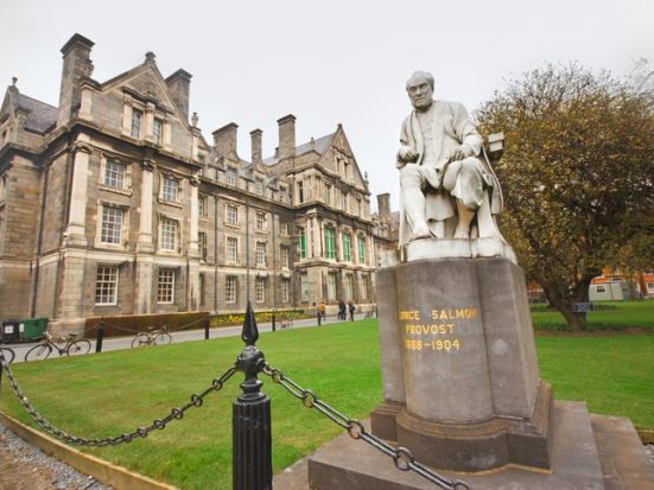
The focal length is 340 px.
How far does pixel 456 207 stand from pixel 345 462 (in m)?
2.58

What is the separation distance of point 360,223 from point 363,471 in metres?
40.0

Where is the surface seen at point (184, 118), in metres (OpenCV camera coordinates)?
(-10.54, -9.39, 25.57)

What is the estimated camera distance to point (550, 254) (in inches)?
526

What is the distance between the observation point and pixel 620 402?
4932 millimetres

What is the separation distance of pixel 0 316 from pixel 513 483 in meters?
26.8

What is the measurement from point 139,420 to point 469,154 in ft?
18.0

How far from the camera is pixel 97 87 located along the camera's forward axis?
66.7ft

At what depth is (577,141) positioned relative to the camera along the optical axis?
40.2 feet

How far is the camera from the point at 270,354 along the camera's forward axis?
10586mm

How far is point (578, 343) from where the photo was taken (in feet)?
35.2

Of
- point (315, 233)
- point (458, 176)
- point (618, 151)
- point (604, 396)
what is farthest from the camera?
point (315, 233)

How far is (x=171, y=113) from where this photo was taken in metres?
24.5

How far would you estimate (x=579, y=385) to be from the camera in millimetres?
5931

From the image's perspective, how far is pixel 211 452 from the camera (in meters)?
3.73

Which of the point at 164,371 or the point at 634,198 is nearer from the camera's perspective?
the point at 164,371

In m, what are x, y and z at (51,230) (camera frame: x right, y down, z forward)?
(-16.07, -0.83, 20.21)

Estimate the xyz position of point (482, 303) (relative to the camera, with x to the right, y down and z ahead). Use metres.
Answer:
(1.36, 0.51, 3.01)

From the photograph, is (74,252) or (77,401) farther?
(74,252)

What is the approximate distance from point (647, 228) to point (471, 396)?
573 inches

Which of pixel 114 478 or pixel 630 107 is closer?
pixel 114 478

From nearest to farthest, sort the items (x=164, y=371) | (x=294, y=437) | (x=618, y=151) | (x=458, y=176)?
(x=458, y=176) < (x=294, y=437) < (x=164, y=371) < (x=618, y=151)

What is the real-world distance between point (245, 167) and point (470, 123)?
109 ft
